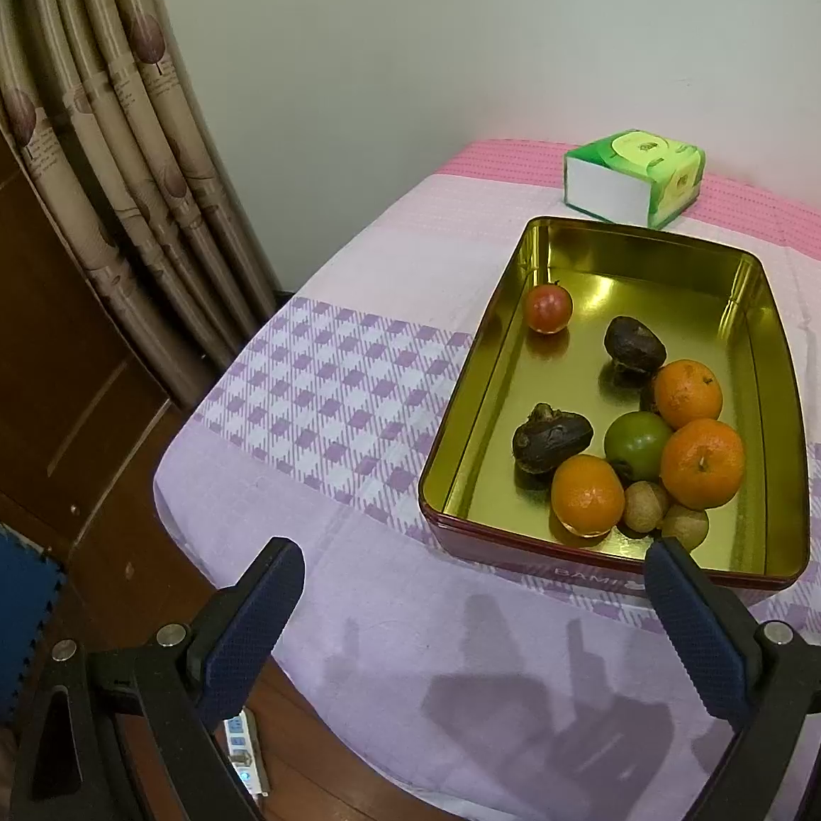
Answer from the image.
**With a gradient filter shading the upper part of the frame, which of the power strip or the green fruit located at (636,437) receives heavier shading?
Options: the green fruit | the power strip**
the green fruit

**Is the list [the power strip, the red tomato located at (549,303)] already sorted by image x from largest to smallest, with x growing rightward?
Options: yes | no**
no

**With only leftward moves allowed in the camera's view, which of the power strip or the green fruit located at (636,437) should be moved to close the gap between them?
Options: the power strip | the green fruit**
the green fruit

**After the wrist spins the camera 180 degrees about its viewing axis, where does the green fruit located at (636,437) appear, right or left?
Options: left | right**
left

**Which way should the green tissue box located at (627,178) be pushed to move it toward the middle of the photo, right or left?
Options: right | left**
left

